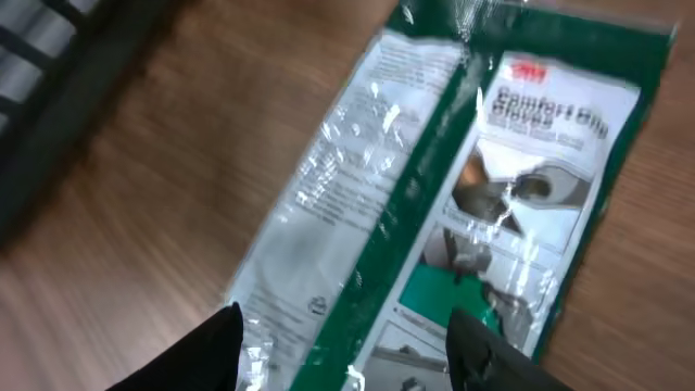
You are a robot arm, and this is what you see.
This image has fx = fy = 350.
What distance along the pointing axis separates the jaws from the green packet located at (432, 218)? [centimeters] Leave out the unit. 6.8
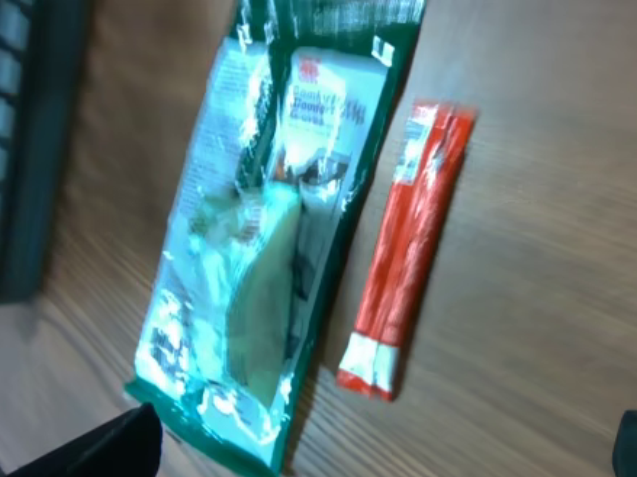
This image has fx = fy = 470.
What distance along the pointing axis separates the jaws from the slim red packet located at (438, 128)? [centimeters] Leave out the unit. 16.9
